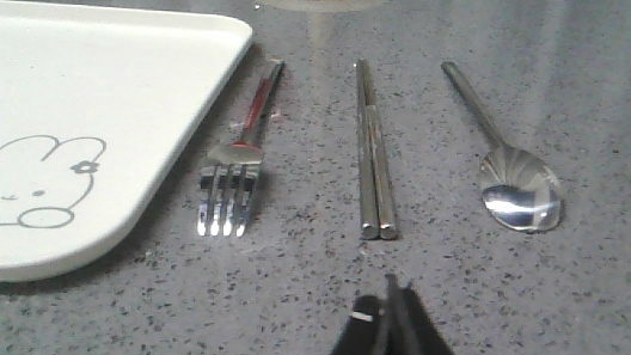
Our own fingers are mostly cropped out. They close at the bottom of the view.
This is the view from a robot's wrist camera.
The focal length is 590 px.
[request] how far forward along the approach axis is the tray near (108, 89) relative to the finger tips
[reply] About 23.2 cm, forward only.
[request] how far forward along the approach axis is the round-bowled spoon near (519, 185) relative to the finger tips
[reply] About 15.4 cm, forward only.
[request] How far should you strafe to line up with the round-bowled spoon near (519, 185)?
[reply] Approximately 6.0 cm to the right.
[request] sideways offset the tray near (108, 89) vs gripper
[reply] 15.7 cm to the left, approximately.
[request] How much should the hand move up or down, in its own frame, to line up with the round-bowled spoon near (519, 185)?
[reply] It's 2.7 cm down in the gripper's frame.
